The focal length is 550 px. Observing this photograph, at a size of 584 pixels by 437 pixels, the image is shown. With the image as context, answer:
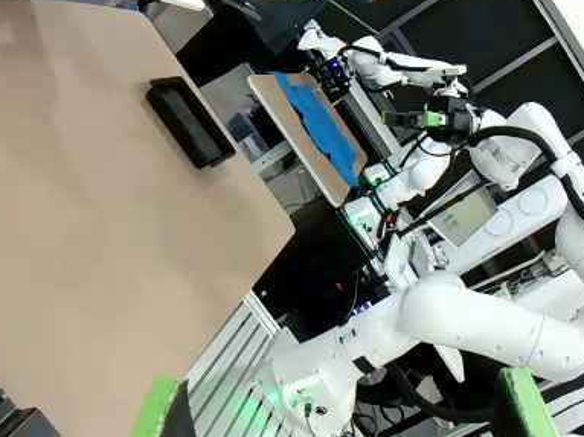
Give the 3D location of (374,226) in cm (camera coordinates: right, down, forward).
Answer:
(32.6, 3.0, 218.0)

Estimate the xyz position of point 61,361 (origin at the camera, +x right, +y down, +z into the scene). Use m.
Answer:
(-0.221, 0.134, 0.484)

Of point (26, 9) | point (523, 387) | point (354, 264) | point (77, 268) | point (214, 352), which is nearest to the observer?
point (523, 387)

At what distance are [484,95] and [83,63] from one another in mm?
4297

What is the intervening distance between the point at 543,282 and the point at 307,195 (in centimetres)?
304.7

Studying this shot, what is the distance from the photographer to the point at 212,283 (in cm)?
79.0

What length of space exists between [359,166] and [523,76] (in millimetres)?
2582

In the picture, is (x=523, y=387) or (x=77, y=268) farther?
(x=77, y=268)

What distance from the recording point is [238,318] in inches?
41.41

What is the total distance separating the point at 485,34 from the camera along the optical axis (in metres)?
4.385

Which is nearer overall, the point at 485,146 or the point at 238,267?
the point at 238,267

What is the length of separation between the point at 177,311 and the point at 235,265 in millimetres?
200

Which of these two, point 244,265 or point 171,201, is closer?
point 171,201

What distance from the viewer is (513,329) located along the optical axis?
85.7 cm

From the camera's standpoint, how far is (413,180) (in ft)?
6.484

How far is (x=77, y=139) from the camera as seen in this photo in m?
0.703

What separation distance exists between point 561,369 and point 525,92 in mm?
4155

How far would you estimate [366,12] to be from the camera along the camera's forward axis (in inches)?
179.14

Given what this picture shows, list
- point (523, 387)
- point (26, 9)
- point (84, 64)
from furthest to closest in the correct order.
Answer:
point (84, 64), point (26, 9), point (523, 387)

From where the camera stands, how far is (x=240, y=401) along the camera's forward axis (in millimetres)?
919

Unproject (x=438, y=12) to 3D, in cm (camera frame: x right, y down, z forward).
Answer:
(123.0, -178.4, 442.5)

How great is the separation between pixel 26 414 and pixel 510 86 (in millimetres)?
4773

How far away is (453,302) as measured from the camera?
0.878m
